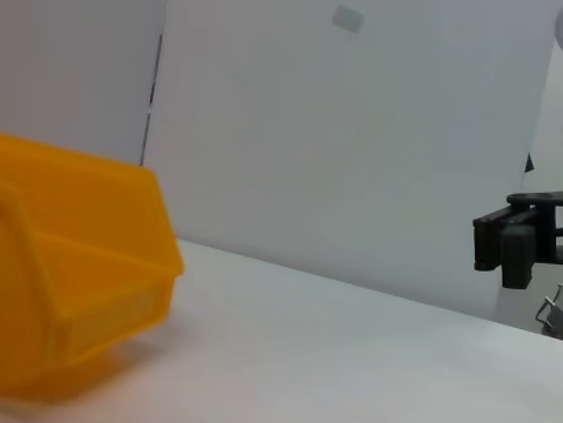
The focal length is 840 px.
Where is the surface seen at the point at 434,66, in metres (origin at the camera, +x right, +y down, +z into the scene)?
(0.151, -0.144, 0.822)

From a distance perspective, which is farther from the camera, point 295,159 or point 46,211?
point 295,159

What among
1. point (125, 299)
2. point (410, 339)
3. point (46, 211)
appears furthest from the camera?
point (410, 339)

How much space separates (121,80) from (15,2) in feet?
0.605

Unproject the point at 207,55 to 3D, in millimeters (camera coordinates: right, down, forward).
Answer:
(-78, -164, 887)

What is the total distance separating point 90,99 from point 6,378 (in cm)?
39.5

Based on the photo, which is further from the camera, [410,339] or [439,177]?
[439,177]

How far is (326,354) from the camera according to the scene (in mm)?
633

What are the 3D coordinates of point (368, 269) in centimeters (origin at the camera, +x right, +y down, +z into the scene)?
(9.0, 6.0, 86.7)

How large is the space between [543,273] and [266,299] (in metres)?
1.667

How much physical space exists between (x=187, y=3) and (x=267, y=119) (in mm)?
148

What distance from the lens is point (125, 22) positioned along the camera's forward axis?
2.743 feet

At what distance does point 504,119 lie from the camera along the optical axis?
80.8cm

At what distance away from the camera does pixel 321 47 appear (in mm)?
852

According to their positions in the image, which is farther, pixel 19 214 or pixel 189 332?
pixel 189 332

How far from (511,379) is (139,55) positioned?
49.2 centimetres

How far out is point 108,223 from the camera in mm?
580

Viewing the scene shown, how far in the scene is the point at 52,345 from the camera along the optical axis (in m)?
0.457

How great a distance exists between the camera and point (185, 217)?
36.22 inches

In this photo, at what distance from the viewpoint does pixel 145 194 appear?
0.569m

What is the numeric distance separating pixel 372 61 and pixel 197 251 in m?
0.266

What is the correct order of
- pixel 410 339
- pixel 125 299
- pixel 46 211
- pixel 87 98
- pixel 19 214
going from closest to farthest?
pixel 19 214
pixel 125 299
pixel 46 211
pixel 410 339
pixel 87 98

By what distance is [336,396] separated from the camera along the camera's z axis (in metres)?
0.556
